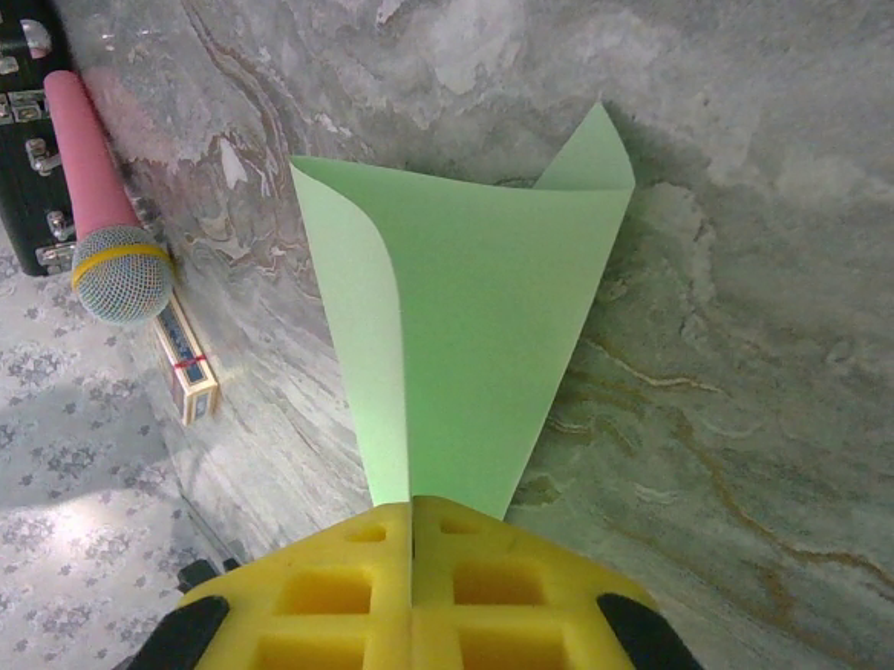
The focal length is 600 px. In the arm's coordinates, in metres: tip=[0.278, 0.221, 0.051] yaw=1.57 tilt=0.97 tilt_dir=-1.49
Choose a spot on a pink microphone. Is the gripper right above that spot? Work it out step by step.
Pink microphone: pixel (123, 271)
Spot straight below the gripper: (530, 461)
Gap right in the image ≈ -0.262 m
Gap up in the image ≈ -0.056 m, after correcting for the viewing angle (in raw pixels, the point is above the landing spot)
Image right, in the arm's axes = (cos(yaw), sin(yaw)) = (cos(1.57), sin(1.57)) = (0.001, 1.000)
Image up, in the arm's axes = (-sin(yaw), cos(yaw)) = (-1.000, 0.001)
Move = gap right × image right + gap up × image up = -0.262 × (0.001, 1.000) + (-0.056) × (-1.000, 0.001) = (0.056, -0.262) m
New position = tip + move = (0.278, 0.221) + (0.056, -0.262) = (0.334, -0.041) m
Distance to move = √(0.056² + (-0.262)²) = 0.268 m
Lined up (within 0.02 m)? 0.268 ≥ 0.02, so no
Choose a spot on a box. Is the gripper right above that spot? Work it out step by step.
Box: pixel (192, 378)
Spot straight below the gripper: (530, 461)
Gap right in the image ≈ -0.250 m
Gap up in the image ≈ -0.126 m, after correcting for the viewing angle (in raw pixels, the point is above the landing spot)
Image right, in the arm's axes = (cos(yaw), sin(yaw)) = (cos(1.57), sin(1.57)) = (0.001, 1.000)
Image up, in the arm's axes = (-sin(yaw), cos(yaw)) = (-1.000, 0.001)
Move = gap right × image right + gap up × image up = -0.250 × (0.001, 1.000) + (-0.126) × (-1.000, 0.001) = (0.126, -0.250) m
New position = tip + move = (0.278, 0.221) + (0.126, -0.250) = (0.404, -0.029) m
Distance to move = √(0.126² + (-0.250)²) = 0.280 m
Lined up (within 0.02 m)? 0.280 ≥ 0.02, so no
